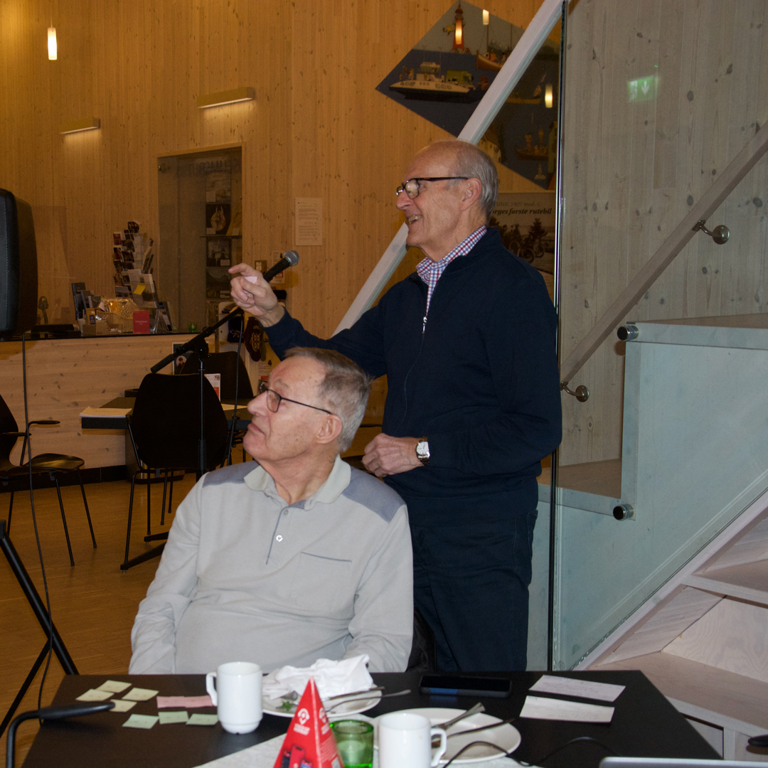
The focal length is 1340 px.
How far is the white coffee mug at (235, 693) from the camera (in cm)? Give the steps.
Endpoints: (237, 661), (237, 733)
Physical size ≈ 10.7 cm
Apparent size = 733 − 661 = 72 px
Depth = focal length × physical size ÷ apparent size = 1340 × 10.7 ÷ 72 = 199.1 cm
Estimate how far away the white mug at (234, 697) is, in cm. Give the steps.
Endpoints: (234, 661), (234, 733)
Physical size ≈ 10.7 cm
Apparent size = 733 − 661 = 72 px
Depth = focal length × physical size ÷ apparent size = 1340 × 10.7 ÷ 72 = 199.1 cm
